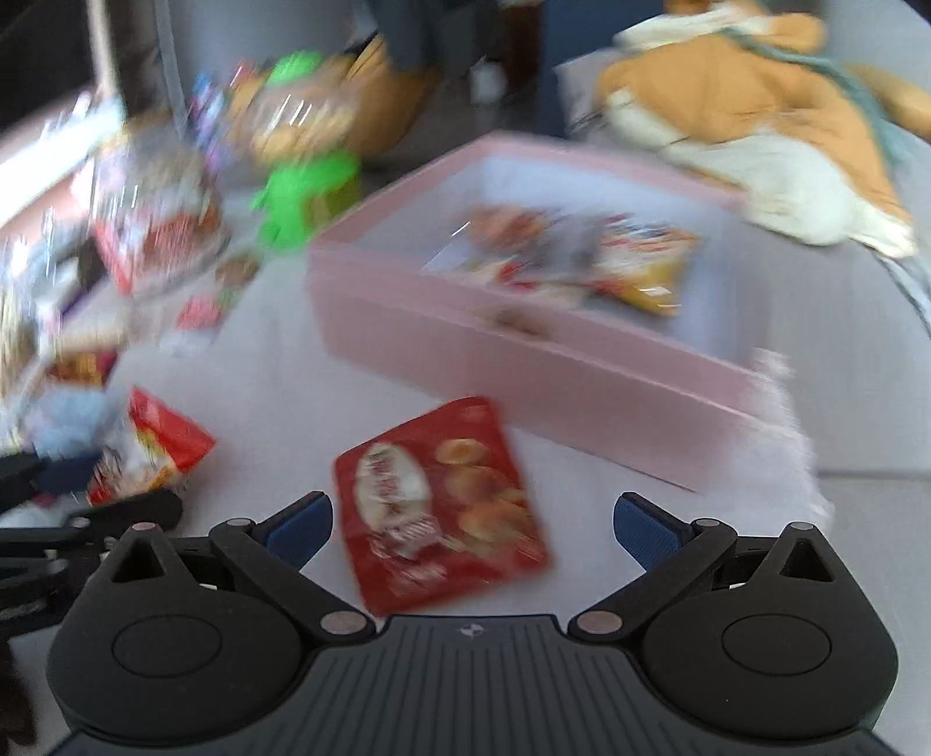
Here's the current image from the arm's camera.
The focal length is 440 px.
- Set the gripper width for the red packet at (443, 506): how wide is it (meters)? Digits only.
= 0.068
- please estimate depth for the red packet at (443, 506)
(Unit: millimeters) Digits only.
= 151
